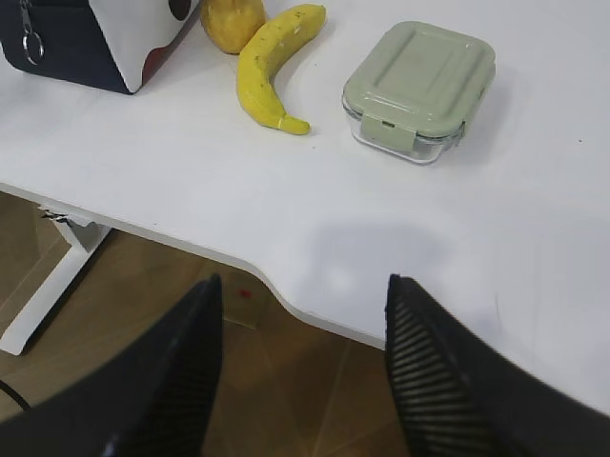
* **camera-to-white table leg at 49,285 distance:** 48.1 inches
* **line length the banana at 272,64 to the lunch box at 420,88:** 6.0 inches
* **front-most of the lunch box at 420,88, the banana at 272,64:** The lunch box
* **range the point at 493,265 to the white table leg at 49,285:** 47.1 inches
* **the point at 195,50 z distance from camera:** 19.8 inches
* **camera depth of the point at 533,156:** 16.6 inches
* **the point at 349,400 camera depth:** 42.9 inches
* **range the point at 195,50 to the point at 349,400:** 34.4 inches
